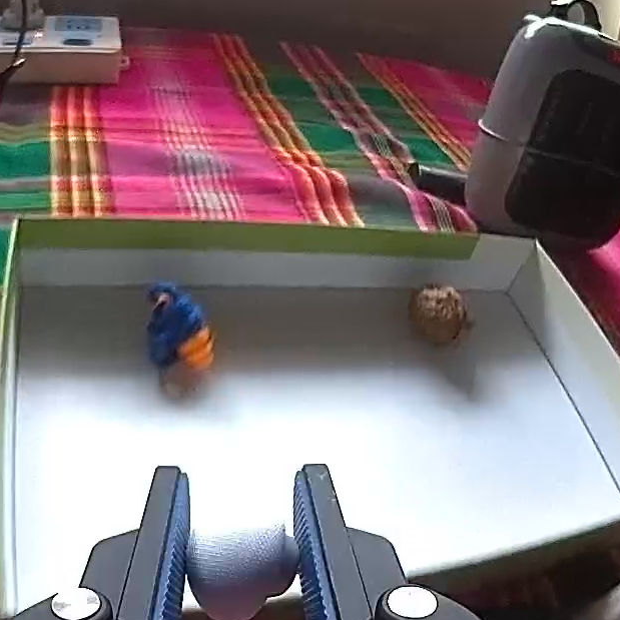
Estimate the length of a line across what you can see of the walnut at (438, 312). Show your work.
Physical span ~ 2.7 cm
Edges: (427, 284), (451, 344)
Span in the image = sqrt((451 - 427)**2 + (344 - 284)**2) = 65 px
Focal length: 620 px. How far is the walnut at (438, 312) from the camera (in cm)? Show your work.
Distance from the camera = focal length * physical span / span in the image = 620 * 2.7 / 65 = 25.8 cm
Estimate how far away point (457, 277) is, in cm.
28.5
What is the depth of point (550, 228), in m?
0.327
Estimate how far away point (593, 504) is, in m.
0.215
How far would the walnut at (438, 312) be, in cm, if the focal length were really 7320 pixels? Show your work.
Distance from the camera = focal length * physical span / span in the image = 7320 * 2.7 / 65 = 304.1 cm
